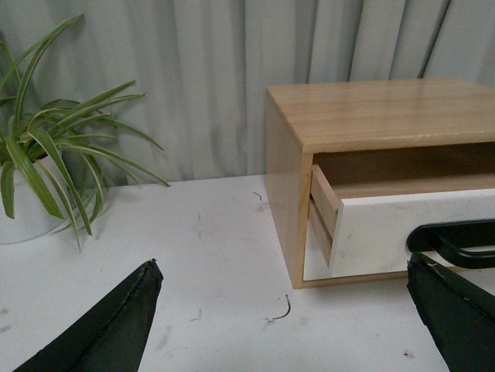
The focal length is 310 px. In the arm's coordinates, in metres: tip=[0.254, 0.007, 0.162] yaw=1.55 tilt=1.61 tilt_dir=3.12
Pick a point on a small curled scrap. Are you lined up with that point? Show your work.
Small curled scrap: pixel (288, 310)
Going straight down, the gripper lands: below the image
Error right in the image ≈ 0.050 m
Error up in the image ≈ 0.190 m
Image right, in the arm's axes = (cos(yaw), sin(yaw)) = (cos(1.55), sin(1.55)) = (0.021, 1.000)
Image up, in the arm's axes = (-sin(yaw), cos(yaw)) = (-1.000, 0.021)
Move = error right × image right + error up × image up = 0.050 × (0.021, 1.000) + 0.190 × (-1.000, 0.021) = (-0.189, 0.054) m
Target = tip + move = (0.254, 0.007) + (-0.189, 0.054) = (0.065, 0.061) m
Length of the move = √((-0.189)² + 0.054²) = 0.197 m
Lined up (within 0.02 m)? 0.197 ≥ 0.02, so no
